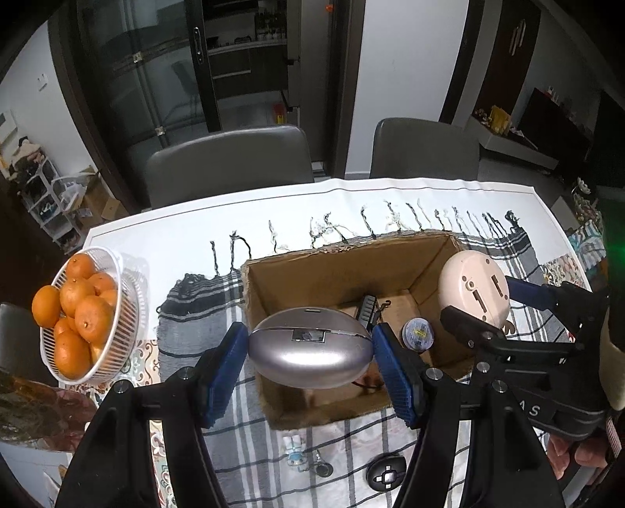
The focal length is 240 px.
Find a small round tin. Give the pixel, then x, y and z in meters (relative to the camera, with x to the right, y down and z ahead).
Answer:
[418, 334], at (0.150, 0.094, 0.297)

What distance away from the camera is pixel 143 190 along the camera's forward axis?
133.0 centimetres

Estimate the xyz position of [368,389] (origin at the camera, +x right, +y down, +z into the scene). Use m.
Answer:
(0.078, 0.165, 0.284)

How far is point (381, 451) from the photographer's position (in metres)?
0.242

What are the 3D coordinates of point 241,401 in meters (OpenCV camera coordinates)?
(-0.091, 0.181, 0.277)

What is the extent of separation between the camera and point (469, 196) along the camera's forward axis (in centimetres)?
49.9

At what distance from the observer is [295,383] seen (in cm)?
10.6

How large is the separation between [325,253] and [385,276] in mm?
114

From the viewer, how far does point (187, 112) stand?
3.287ft

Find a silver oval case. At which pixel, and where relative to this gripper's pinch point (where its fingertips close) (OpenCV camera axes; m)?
(311, 348), offset (0.001, 0.002, -0.027)

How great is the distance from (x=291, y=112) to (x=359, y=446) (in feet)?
5.275

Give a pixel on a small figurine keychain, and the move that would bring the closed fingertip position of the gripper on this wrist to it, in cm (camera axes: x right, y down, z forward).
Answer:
(297, 455), offset (-1.5, 19.5, 9.4)

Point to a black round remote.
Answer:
[385,475]

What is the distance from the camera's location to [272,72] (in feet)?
7.108

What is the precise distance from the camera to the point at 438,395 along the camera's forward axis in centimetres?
6.4

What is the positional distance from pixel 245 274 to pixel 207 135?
388 millimetres

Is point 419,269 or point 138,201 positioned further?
point 138,201

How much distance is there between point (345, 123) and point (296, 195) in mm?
973

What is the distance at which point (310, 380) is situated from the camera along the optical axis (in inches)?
4.06

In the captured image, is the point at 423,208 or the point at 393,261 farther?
the point at 423,208

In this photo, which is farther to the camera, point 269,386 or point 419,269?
point 419,269

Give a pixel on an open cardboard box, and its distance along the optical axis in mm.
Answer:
(332, 270), 250 mm
